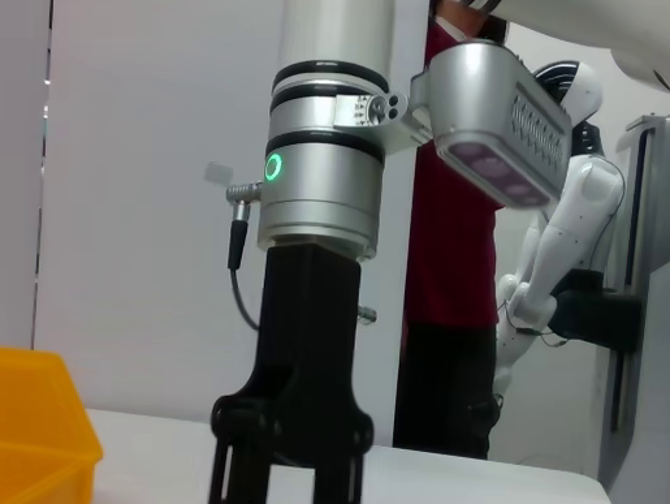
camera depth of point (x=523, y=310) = 190.1 cm
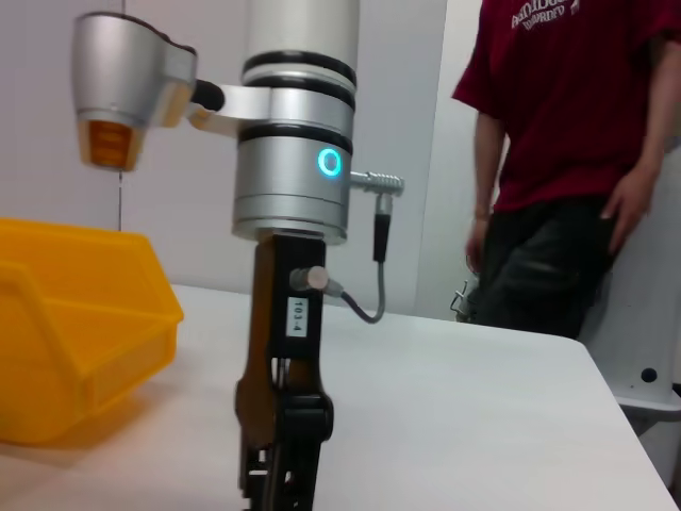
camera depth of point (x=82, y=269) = 51.5 cm
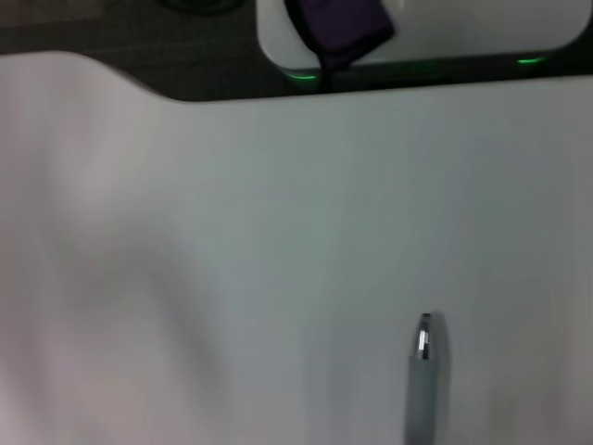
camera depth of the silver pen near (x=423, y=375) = 22.5 cm
